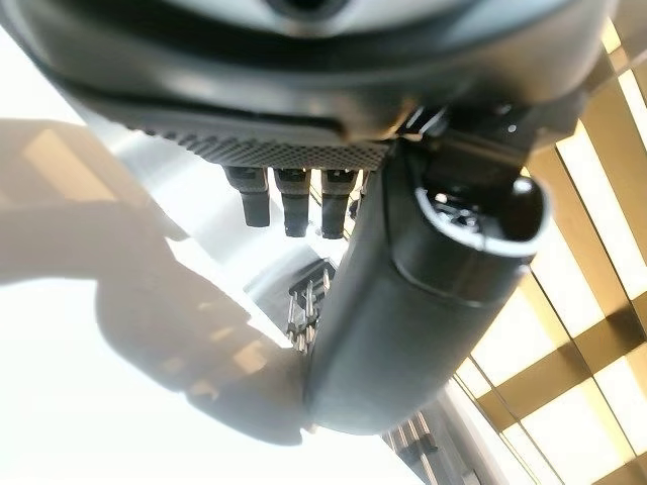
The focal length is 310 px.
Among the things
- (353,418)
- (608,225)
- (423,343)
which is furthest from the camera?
(608,225)

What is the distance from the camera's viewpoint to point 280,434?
9.3cm

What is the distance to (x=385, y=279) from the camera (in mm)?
57

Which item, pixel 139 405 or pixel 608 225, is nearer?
pixel 139 405

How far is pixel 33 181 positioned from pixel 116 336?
0.160ft

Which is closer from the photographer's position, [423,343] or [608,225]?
[423,343]

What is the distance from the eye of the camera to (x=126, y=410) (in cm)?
6.7

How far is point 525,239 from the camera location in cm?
5.0

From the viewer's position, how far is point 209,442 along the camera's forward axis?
0.08 metres

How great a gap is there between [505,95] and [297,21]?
0.108 feet

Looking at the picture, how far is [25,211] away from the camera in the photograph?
75 millimetres

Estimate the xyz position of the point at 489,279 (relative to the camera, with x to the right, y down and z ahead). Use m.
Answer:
(0.025, 0.004, 0.051)

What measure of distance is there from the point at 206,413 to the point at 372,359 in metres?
0.05

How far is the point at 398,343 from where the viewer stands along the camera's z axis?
64mm

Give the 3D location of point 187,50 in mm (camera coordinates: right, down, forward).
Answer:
(-20, -28, 42)

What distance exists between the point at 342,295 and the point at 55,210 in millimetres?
79

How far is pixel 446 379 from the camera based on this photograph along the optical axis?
0.07 meters

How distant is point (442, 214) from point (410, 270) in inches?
0.42

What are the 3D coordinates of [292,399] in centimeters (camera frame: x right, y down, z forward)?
(-1.5, 4.8, 10.5)

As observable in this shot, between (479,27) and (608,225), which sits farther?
(608,225)

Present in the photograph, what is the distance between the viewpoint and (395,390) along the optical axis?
75 mm

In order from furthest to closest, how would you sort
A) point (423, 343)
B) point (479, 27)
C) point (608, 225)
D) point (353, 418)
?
point (608, 225), point (353, 418), point (423, 343), point (479, 27)
